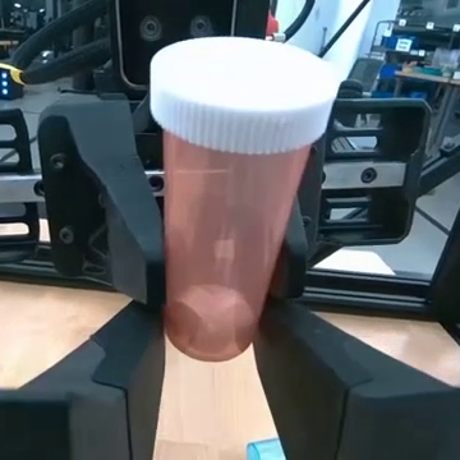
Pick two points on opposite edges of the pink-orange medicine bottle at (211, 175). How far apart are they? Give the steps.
Actual size ≈ 5.6 cm
Opposite edges: (165, 315), (256, 40)
Size in the image = √((256 - 165)² + (315 - 40)²) = 290 px
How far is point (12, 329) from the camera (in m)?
0.41
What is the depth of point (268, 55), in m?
0.06
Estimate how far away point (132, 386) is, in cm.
6.4
